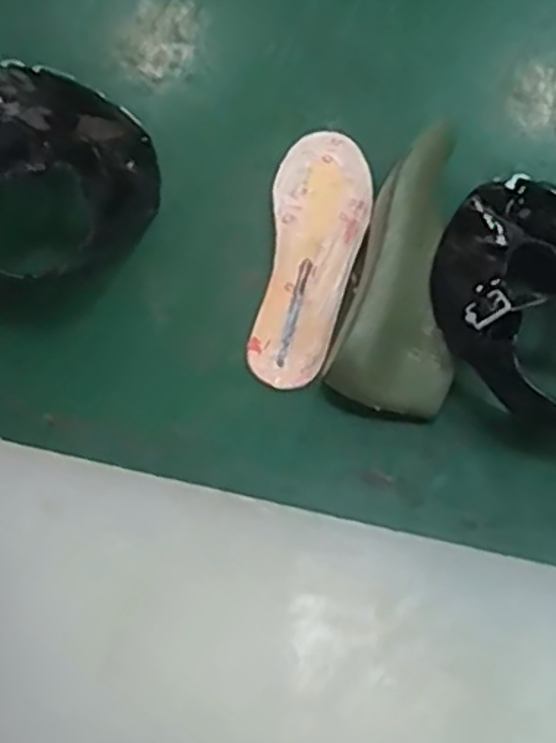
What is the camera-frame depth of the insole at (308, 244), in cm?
53.7
